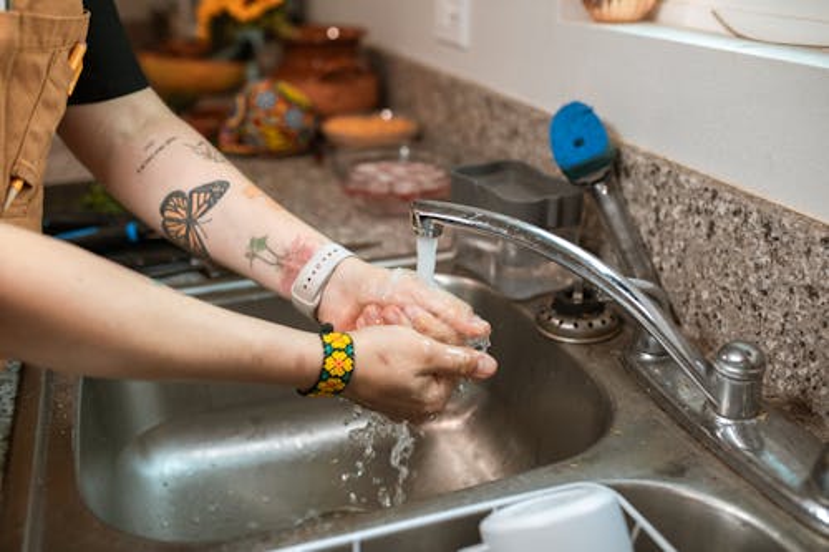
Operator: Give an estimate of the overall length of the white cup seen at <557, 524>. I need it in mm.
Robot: About 118 mm.
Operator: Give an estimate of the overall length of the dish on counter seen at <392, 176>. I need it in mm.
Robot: About 135 mm.
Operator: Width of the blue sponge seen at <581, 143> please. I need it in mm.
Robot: It measures about 53 mm.
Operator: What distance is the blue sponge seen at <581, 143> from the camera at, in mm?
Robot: Somewhere near 1222 mm.
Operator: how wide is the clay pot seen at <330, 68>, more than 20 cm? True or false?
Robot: false
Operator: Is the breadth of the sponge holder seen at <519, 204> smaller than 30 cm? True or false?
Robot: true
